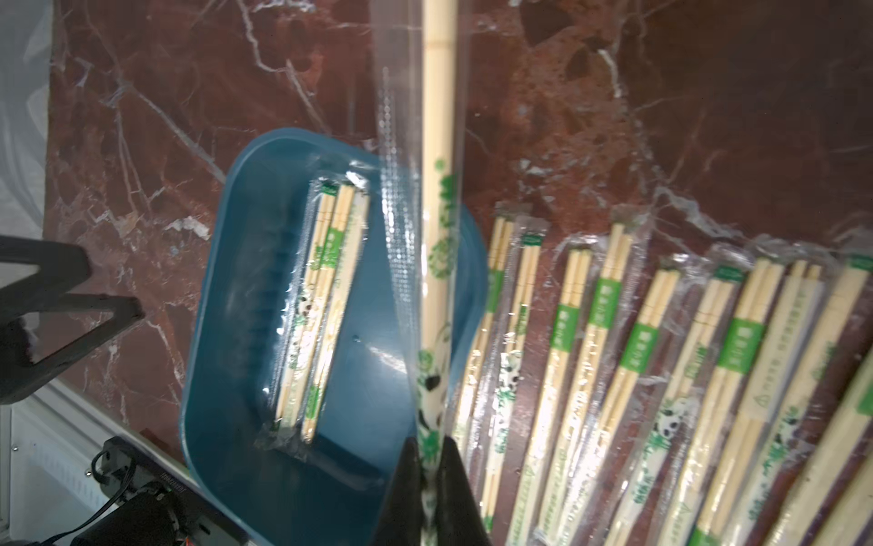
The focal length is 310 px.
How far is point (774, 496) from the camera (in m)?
0.170
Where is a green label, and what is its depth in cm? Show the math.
Location: (744, 332)
Endpoints: (732, 370), (749, 321)
Apparent size = √((749 - 732)² + (370 - 321)²) = 52 px
Physical size ≈ 2.7 cm
Distance = focal length · physical size / apparent size = 310 · 2.7 / 52 = 16.1 cm
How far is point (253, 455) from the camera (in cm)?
24.5
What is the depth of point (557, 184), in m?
0.187
